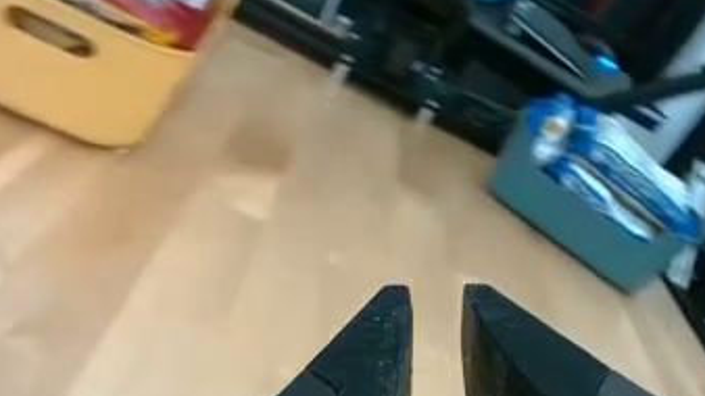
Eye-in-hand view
Question: Is it the case that pixel [543, 315] is closer to the camera than the teal tray located at [582, 228]? Reply YES or NO.
Answer: YES

Question: Is it the case that pixel [576, 307] is closer to the camera than pixel [699, 1]? Reply YES or NO.
Answer: YES

Question: Say the depth of pixel [297, 61].
Answer: 28.7 inches

Question: Pixel [685, 386] and pixel [1, 192]: which of them is farther from the lens?
Answer: Pixel [685, 386]

Question: What is the depth value of pixel [451, 188]?
Answer: 25.1 inches

Question: Not the pixel distance, the real one: how far is pixel [1, 192] from the teal tray located at [582, 228]?
Answer: 19.2 inches

Question: how far away is pixel [297, 61] from pixel [451, 188]
Answer: 8.9 inches

